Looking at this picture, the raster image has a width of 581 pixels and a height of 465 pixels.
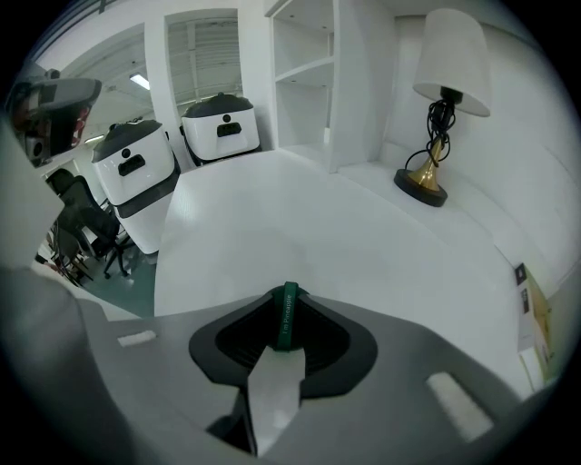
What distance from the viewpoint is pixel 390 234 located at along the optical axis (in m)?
0.166

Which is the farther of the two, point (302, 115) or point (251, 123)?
point (251, 123)

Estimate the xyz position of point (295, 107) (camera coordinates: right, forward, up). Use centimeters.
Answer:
(2.8, 39.5, 42.9)

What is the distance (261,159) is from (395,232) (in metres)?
0.401

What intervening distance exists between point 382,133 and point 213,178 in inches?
19.69

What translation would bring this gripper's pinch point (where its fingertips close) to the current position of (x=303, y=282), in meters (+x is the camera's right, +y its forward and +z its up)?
(0.023, 0.022, 0.000)

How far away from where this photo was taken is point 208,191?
0.888 feet

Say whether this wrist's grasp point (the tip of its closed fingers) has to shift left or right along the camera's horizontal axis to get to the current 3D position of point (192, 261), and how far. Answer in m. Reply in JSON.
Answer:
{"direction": "left", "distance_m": 0.110}

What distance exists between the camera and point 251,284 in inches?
5.04

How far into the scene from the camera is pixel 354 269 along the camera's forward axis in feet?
0.443

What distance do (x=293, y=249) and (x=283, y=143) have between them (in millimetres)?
461

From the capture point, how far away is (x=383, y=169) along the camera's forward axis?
319 mm

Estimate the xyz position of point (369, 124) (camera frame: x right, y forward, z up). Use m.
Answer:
(0.212, 0.273, 0.267)

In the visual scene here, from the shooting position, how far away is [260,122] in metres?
1.020

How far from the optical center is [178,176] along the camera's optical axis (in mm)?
760

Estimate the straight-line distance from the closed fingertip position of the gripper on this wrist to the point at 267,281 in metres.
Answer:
0.027

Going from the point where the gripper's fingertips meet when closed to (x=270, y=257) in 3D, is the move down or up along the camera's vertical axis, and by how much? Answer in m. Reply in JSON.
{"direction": "up", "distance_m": 0.020}

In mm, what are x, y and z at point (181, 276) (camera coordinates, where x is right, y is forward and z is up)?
(-123, 130, -56)

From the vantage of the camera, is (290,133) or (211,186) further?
(290,133)

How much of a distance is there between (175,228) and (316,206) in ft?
0.762

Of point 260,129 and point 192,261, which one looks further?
point 260,129

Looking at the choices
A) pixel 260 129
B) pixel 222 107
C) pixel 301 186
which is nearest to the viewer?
pixel 301 186

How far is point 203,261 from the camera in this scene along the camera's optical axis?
0.482 ft

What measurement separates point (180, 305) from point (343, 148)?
40.1 centimetres

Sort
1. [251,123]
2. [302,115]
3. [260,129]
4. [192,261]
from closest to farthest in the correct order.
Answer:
1. [192,261]
2. [302,115]
3. [251,123]
4. [260,129]

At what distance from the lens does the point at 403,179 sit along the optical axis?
0.234 metres

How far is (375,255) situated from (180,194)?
0.394m
